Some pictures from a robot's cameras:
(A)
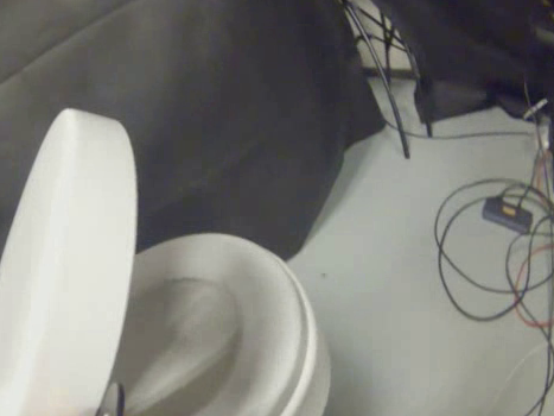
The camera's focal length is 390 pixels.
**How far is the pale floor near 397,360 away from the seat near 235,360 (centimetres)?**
43.6 cm.

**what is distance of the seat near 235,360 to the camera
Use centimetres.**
32.6 cm.

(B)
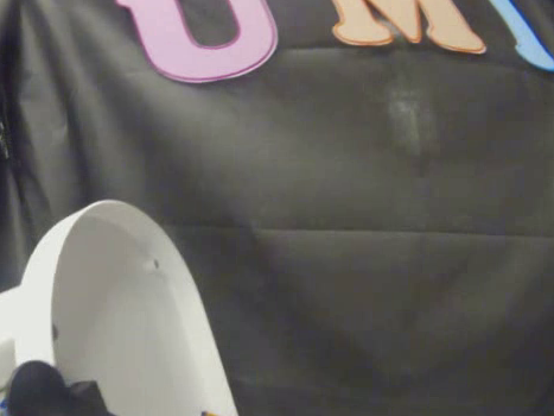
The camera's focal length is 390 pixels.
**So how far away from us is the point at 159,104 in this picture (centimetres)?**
76.8 cm.

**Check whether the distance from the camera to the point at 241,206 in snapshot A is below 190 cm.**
Yes.

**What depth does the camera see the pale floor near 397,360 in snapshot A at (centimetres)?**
64.1 cm.

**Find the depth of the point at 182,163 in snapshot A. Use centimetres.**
72.2 cm.

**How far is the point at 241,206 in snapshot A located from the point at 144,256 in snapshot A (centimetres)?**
40.1 cm.

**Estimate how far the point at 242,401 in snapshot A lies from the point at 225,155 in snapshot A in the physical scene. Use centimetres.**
57.0 cm.

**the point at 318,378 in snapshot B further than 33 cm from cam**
Yes.

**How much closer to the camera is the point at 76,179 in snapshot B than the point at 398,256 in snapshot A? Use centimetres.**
14.7 cm.

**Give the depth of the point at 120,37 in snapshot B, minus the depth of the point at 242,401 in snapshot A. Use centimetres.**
47.4 cm.

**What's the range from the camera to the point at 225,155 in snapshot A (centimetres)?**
76.8 cm.

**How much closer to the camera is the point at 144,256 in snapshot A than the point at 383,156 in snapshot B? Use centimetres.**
28.5 cm.

